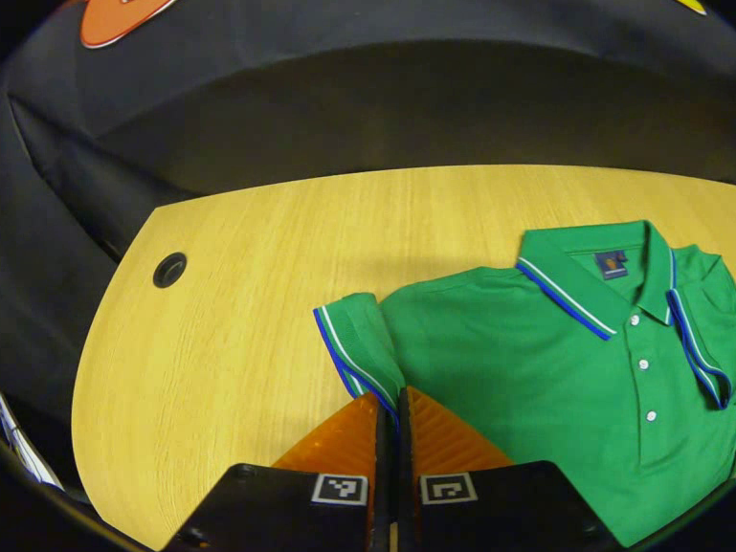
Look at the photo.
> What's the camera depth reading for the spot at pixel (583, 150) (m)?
Approx. 0.256 metres
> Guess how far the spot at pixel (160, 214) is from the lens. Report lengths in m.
Approx. 0.403 metres
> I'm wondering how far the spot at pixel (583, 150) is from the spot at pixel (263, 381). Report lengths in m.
Approx. 0.413 metres
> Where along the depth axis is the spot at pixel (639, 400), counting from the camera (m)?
Approx. 0.134 metres
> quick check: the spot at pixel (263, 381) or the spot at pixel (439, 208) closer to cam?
The spot at pixel (263, 381)
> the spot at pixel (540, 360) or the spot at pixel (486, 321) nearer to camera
The spot at pixel (540, 360)
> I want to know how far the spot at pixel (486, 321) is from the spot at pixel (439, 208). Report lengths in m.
Approx. 0.143 metres
